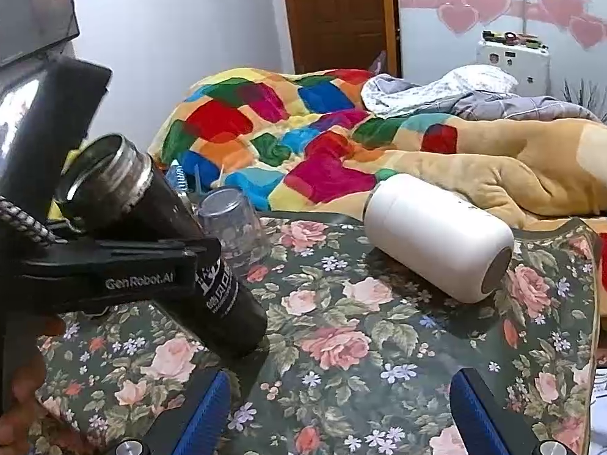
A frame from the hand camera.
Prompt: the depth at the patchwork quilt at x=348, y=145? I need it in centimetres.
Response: about 78.6 centimetres

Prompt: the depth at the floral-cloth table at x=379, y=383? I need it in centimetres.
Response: about 30.3 centimetres

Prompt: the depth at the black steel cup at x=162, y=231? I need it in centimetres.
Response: about 19.0 centimetres

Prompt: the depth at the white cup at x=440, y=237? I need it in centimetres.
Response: about 31.4 centimetres

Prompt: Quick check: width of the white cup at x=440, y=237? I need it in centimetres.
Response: about 8.1 centimetres

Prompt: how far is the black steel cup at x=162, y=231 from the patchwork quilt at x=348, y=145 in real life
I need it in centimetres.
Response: about 66.4 centimetres

